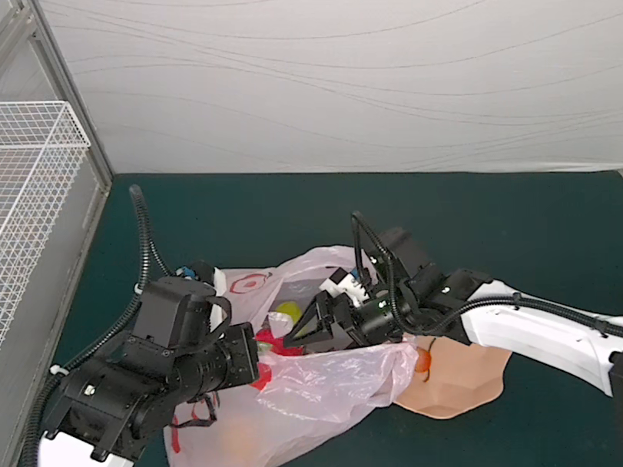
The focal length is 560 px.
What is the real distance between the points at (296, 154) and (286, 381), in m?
0.628
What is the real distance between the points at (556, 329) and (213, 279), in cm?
38.5
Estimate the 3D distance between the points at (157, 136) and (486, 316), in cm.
87.5
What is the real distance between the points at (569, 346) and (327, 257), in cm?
39.9
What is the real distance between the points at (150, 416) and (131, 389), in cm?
2.9
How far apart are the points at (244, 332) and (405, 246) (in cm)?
21.5
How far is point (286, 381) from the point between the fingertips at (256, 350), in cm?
5.7
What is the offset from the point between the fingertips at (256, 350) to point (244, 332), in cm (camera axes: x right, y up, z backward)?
0.4, 4.3, 10.4
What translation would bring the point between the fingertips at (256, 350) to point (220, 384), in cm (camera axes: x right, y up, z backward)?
-2.0, -1.1, 11.6
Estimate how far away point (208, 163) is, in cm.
125.4
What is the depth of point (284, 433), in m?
0.702
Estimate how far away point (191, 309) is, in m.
0.531
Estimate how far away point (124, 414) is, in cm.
45.5
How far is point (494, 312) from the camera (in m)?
0.604
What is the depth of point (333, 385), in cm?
70.6
